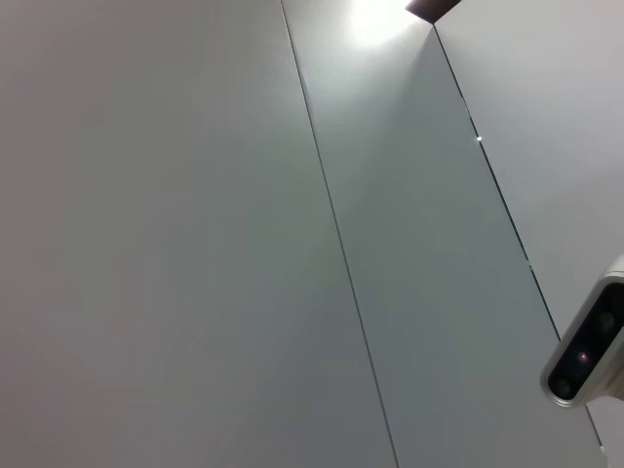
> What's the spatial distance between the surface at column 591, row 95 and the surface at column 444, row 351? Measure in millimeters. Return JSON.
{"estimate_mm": 443}
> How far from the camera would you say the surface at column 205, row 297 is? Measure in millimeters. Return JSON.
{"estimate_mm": 505}
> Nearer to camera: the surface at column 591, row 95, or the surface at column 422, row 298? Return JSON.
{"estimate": "surface at column 422, row 298"}
